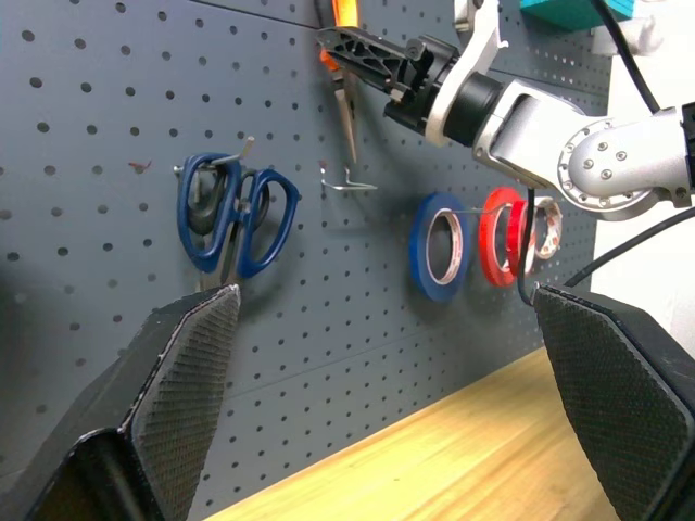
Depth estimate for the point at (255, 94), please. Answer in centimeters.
31.6 centimeters.
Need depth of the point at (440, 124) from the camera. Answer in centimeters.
30.2 centimeters.
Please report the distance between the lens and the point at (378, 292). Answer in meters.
0.421 meters.
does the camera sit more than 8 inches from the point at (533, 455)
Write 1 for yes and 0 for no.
1
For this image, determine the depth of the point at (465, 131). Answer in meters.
0.304 meters.
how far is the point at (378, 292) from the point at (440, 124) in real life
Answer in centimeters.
17.8 centimeters.
